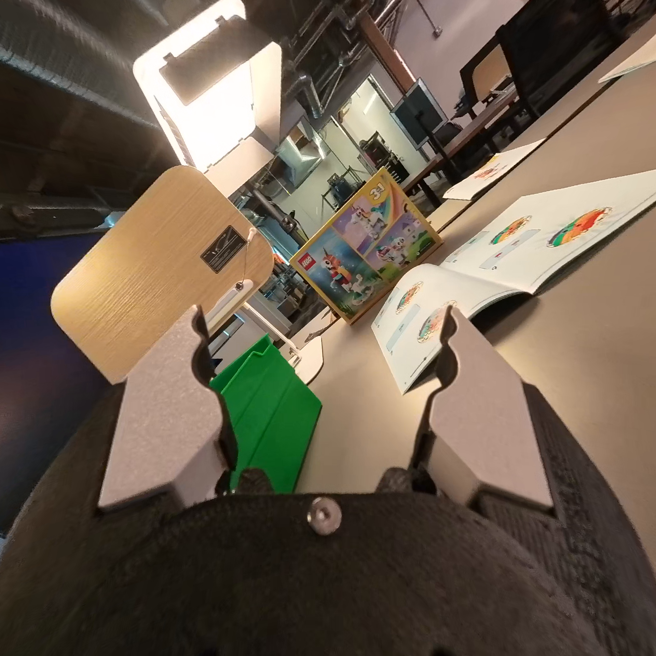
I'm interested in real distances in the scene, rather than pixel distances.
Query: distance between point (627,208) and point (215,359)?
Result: ~420.4 centimetres
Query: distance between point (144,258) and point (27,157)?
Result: ~333.9 centimetres
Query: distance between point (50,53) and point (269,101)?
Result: ~224.2 centimetres
